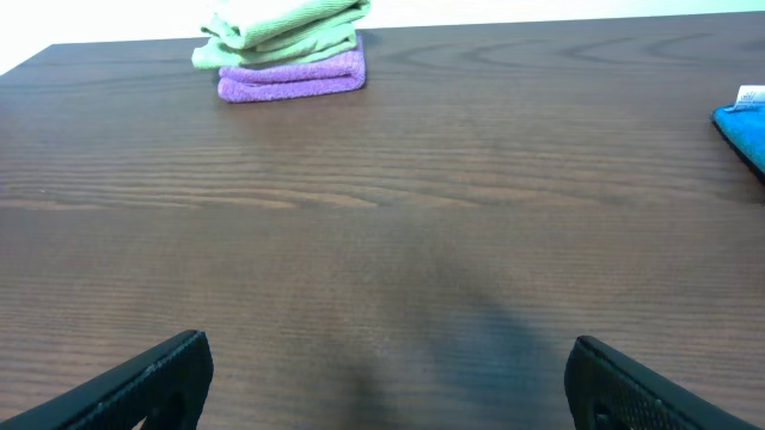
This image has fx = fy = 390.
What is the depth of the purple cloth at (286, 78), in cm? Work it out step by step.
Actual size ≈ 15.4 cm
Opposite edges: (219, 94), (363, 61)
Size in pixels = √((363 - 219)² + (94 - 61)²) = 148 px
Distance from the camera = focal length × actual size / size in pixels = 390 × 15.4 / 148 = 40.6 cm
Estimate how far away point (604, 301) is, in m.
0.219
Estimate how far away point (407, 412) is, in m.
0.185
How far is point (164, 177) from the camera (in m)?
0.330
